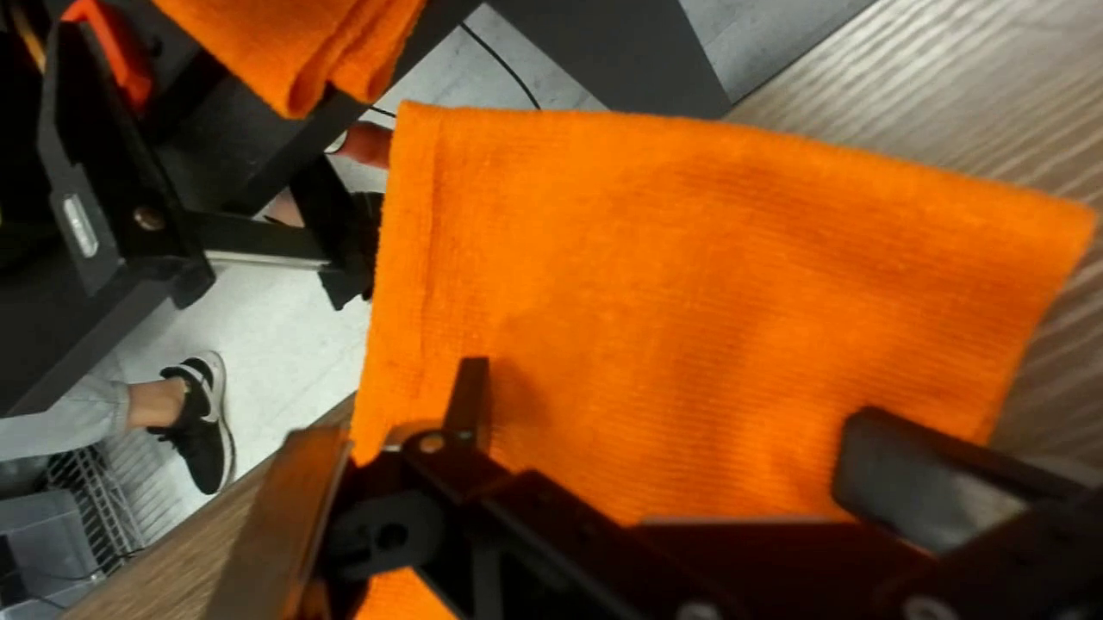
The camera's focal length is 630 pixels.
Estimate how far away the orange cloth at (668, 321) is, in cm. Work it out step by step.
True span ≈ 14.6 cm
Edges: (375, 280), (1012, 371)
Span in pixels = √((1012 − 375)² + (371 − 280)²) = 643 px
Depth = focal length × true span / span in pixels = 630 × 14.6 / 643 = 14.3 cm
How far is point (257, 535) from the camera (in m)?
0.09
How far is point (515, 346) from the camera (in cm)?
15.8
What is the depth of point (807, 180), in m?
0.13
